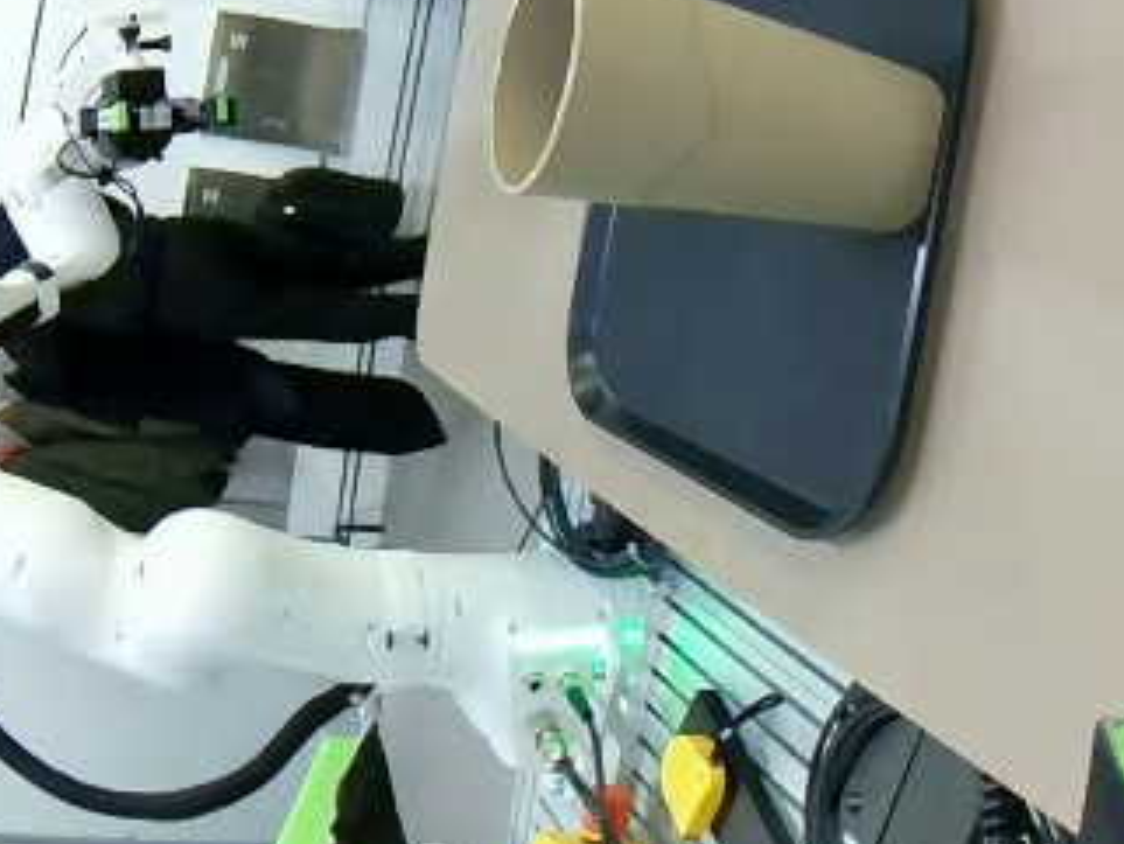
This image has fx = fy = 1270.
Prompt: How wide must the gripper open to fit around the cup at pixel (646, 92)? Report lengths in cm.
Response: 7.0

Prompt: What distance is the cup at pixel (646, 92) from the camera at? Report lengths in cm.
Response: 40.3

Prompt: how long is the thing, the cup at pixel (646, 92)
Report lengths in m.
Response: 0.167

